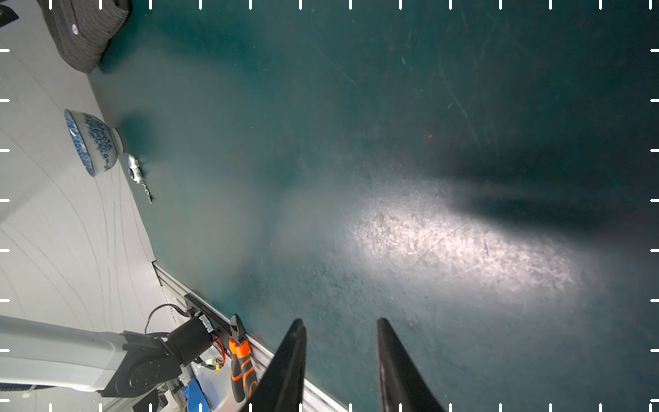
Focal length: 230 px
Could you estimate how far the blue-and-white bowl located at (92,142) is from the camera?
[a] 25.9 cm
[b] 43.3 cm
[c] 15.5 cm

b

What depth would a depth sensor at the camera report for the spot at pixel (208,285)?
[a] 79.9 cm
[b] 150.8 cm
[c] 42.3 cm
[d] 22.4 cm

c

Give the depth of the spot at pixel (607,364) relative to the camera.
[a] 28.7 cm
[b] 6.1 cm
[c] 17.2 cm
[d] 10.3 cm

d

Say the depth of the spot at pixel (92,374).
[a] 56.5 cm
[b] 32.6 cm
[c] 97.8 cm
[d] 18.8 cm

b

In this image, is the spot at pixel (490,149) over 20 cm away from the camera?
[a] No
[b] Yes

a

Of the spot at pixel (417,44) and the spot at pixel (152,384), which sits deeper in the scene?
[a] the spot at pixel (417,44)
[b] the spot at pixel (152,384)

b

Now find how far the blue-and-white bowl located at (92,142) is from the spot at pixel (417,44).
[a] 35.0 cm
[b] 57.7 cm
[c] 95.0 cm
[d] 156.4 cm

b

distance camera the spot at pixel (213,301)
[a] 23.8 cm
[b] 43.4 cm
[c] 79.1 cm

b

